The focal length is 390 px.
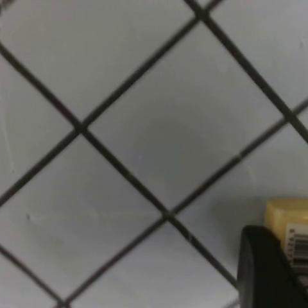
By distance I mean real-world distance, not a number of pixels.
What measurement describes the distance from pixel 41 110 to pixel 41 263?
0.184 ft

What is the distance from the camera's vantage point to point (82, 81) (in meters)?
0.132

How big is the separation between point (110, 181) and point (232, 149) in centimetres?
4.4

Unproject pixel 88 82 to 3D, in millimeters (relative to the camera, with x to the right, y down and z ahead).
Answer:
(-22, -24, 132)

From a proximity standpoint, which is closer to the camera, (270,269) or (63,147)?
(270,269)

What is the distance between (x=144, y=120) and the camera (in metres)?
0.135

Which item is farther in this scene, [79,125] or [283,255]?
[79,125]

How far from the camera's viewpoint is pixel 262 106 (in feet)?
0.426

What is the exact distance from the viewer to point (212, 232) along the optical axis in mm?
142

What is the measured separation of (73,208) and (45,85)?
0.143ft

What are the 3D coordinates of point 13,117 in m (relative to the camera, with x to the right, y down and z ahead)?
(-0.047, -0.012, 0.131)

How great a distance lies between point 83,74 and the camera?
0.132 m

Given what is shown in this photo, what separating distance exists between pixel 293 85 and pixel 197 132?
35 millimetres

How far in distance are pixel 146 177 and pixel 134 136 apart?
0.61 inches

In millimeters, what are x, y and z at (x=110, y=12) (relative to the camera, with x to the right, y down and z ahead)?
(-14, -46, 128)

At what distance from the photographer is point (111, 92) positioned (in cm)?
13.1

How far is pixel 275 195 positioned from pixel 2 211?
0.316ft

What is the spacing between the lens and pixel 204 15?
12.5cm

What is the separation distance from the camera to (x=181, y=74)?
0.129 metres

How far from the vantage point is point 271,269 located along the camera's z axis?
0.086 meters

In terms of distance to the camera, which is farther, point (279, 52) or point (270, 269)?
point (279, 52)
